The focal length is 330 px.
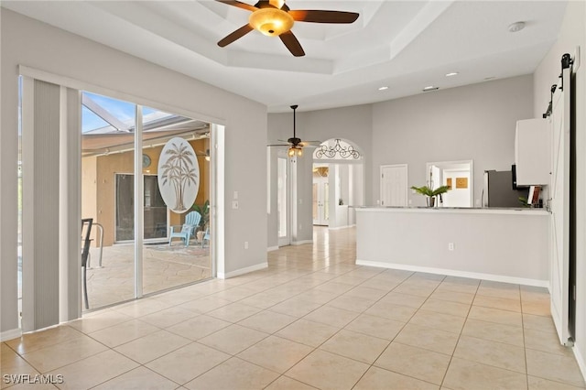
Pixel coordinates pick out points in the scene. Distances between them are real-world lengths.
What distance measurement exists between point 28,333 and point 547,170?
5.31m

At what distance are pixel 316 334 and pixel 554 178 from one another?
267 cm

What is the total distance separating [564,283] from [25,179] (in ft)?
15.4

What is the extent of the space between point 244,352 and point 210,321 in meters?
0.80

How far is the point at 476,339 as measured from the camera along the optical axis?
2873mm

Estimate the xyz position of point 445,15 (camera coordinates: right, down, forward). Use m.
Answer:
(1.49, -1.76, 3.21)

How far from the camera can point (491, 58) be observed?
429 centimetres

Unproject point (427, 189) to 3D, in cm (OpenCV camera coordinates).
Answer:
(227, -9, 555)

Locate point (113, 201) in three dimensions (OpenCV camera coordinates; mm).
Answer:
(-2100, 81, 3846)

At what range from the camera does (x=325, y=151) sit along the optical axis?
33.6 ft

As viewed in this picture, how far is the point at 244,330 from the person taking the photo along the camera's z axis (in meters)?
3.06

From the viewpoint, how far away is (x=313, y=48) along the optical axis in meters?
4.35

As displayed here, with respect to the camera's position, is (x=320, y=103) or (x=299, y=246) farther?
(x=299, y=246)

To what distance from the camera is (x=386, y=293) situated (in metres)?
4.25

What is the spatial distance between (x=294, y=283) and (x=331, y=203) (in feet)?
28.7

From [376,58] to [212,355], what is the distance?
13.1 ft

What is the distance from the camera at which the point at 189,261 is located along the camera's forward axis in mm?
4855

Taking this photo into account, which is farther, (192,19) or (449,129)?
(449,129)

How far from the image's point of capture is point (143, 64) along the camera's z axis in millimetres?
3951

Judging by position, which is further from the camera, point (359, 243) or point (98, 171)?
point (359, 243)

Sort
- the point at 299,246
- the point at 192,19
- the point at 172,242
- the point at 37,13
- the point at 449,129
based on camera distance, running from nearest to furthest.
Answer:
the point at 37,13 < the point at 192,19 < the point at 172,242 < the point at 449,129 < the point at 299,246

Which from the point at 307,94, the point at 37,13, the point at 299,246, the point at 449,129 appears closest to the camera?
the point at 37,13

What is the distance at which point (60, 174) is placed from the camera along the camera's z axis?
3.24 metres
